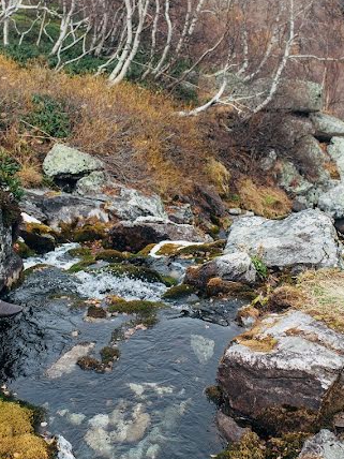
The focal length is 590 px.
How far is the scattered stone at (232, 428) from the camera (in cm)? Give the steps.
Endpoints: (216, 412), (247, 432)
Actual size ~ 30.0 cm
Apparent size = sqrt((247 - 216)**2 + (432 - 412)**2) = 37 px
Distance from the camera = focal length * actual size / apparent size = 590 * 30.0 / 37 = 478.4 cm
